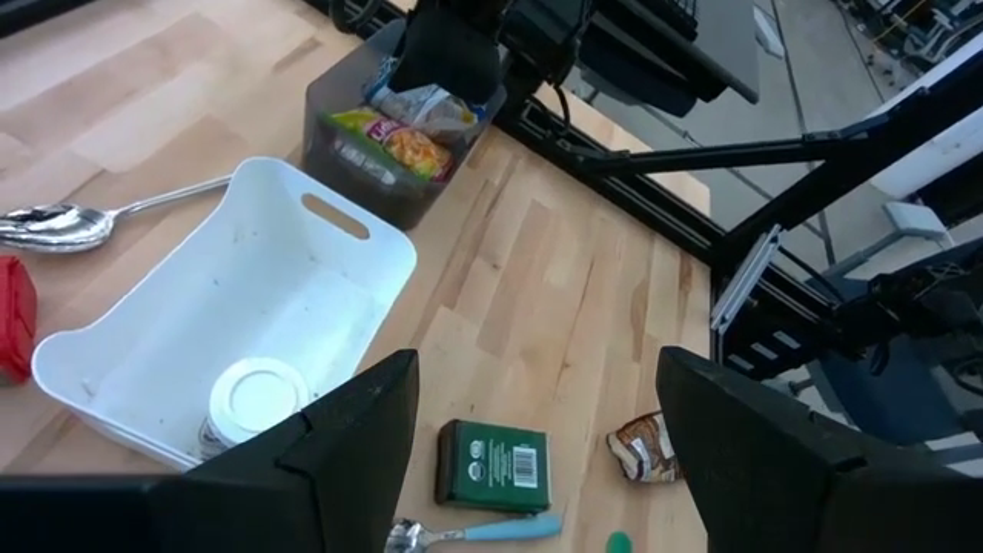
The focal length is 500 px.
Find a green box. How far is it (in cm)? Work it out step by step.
Location: (493, 458)
Opposite edges: (438, 460), (548, 473)
Apparent size = √((548 − 438)² + (473 − 460)²) = 111 px
Physical size ≈ 8.6 cm
Depth = focal length × physical size / apparent size = 500 × 8.6 / 111 = 38.7 cm
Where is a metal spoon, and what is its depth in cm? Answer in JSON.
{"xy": [63, 228], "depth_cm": 32.4}
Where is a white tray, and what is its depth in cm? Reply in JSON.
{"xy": [278, 289], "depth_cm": 38.6}
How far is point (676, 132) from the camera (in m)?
2.471
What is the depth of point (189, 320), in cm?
34.3
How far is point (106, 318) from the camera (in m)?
0.275
